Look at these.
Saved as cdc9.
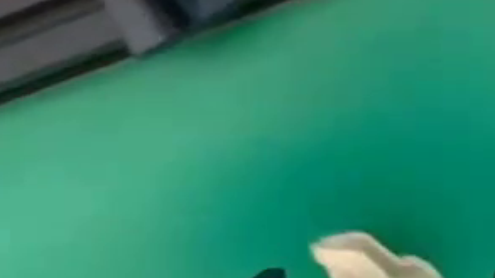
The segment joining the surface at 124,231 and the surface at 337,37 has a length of 2.5 inches.
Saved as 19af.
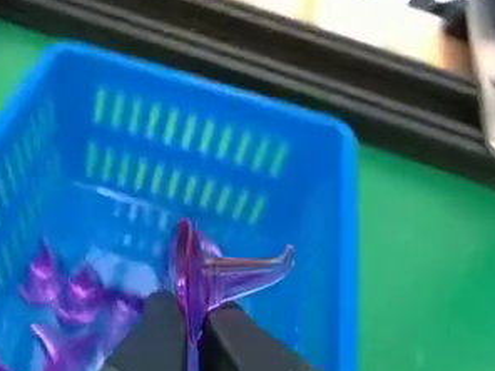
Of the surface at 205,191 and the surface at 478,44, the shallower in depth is the surface at 205,191.
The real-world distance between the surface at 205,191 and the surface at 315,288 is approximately 2.4 inches.
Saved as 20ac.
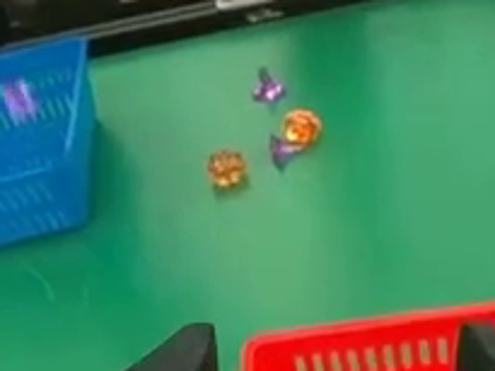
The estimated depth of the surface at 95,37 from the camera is 25.1 inches.
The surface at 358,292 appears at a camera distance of 15.4 inches.
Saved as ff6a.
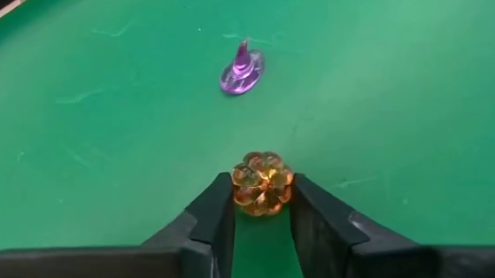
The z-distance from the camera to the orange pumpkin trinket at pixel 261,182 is 3.8 inches.
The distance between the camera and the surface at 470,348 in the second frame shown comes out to 8.5 inches.
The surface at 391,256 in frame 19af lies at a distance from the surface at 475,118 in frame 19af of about 4.9 inches.
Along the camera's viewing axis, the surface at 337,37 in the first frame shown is 4.5 inches out.
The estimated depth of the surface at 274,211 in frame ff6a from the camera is 3.9 inches.
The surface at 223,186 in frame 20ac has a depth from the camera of 18.8 inches.
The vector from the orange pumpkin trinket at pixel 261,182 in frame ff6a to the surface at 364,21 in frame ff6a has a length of 3.4 inches.
